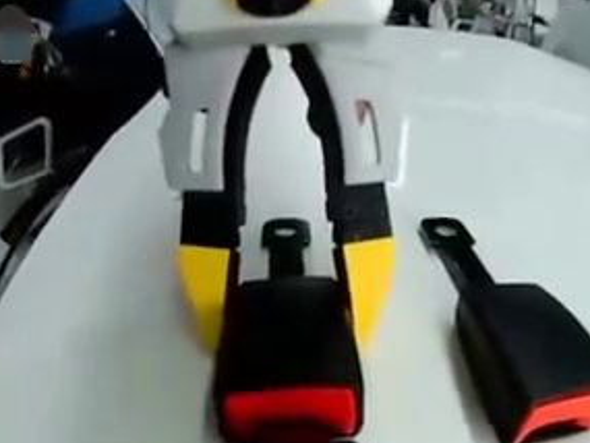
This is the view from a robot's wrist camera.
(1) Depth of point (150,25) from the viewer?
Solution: approx. 90.0 cm
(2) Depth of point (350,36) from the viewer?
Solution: approx. 15.3 cm
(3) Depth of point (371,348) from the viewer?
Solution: approx. 18.1 cm
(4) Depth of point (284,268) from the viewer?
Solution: approx. 22.0 cm
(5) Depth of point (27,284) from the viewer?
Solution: approx. 23.9 cm
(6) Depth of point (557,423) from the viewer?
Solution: approx. 12.6 cm
